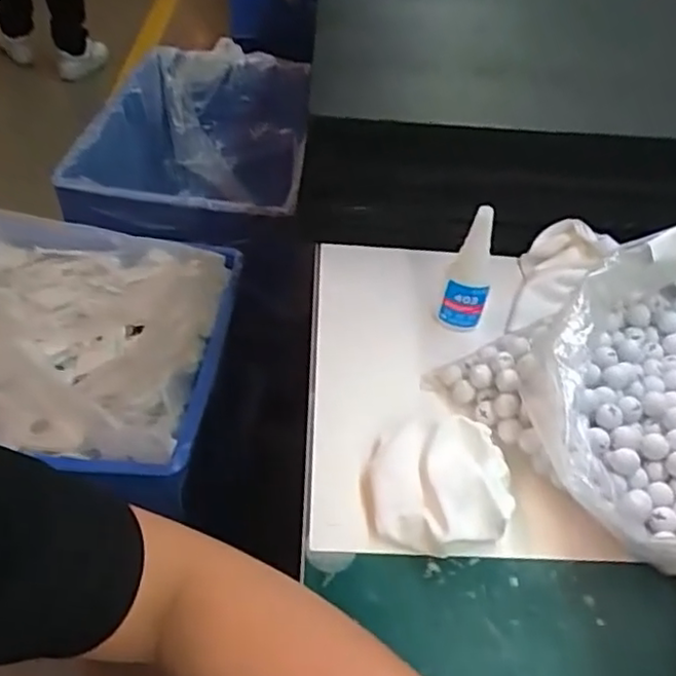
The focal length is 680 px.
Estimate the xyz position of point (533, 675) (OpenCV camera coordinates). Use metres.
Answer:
(0.103, 0.178, 0.360)

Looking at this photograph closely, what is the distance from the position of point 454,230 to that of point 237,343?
0.707m

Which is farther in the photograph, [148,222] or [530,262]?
[148,222]

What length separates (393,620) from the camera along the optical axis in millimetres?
373

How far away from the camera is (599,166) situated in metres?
0.528

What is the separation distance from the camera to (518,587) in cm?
39.4

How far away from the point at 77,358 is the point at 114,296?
0.096m

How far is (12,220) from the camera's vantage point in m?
0.918

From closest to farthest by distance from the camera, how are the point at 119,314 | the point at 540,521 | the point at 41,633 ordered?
the point at 41,633, the point at 540,521, the point at 119,314

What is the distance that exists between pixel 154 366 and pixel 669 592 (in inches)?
22.52

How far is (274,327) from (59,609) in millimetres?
868

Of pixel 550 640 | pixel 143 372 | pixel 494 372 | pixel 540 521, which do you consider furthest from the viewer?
pixel 143 372

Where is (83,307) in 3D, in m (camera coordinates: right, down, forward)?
(-0.325, -0.039, 0.871)

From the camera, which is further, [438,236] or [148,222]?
[148,222]

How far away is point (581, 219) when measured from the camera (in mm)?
559

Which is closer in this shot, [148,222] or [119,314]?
[119,314]

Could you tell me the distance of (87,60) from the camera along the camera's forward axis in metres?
2.092

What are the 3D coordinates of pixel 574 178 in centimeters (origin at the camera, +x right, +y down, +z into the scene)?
(18.7, -12.6, 53.8)

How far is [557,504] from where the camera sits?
1.397ft

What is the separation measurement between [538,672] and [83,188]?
0.941 meters

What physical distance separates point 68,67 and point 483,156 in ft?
6.524

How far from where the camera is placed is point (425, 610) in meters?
0.378

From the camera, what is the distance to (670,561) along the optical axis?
0.380 meters
